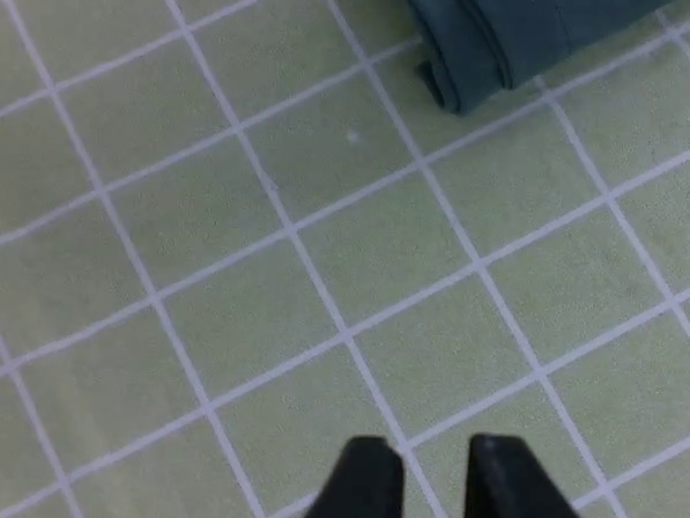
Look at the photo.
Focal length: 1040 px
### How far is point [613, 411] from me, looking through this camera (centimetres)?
The camera is 32 centimetres from point [613, 411].

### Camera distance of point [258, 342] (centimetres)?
33 centimetres from the camera.

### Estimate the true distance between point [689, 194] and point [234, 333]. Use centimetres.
15 centimetres

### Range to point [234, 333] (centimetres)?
Approximately 33 centimetres.

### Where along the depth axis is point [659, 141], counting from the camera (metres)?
About 0.34 metres from the camera.

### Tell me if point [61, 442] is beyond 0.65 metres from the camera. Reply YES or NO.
NO

